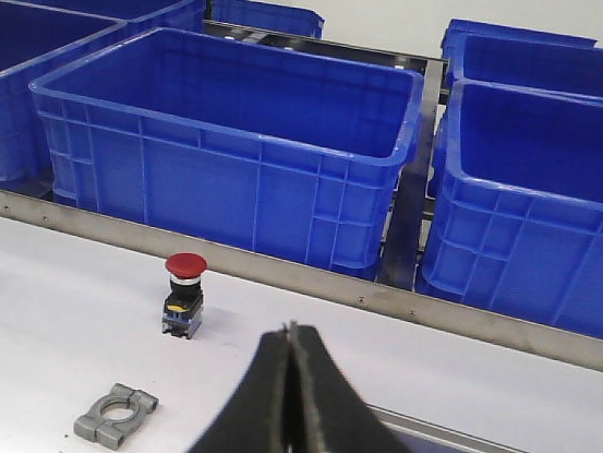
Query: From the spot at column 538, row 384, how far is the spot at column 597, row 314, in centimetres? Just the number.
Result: 9.8
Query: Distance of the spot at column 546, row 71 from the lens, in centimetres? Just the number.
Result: 101.5
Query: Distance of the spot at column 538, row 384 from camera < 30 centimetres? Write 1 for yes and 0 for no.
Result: 0
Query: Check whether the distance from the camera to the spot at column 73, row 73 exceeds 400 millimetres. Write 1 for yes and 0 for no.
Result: 1
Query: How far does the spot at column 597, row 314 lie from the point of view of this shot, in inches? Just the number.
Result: 22.2
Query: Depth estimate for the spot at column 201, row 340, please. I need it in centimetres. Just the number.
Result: 52.2
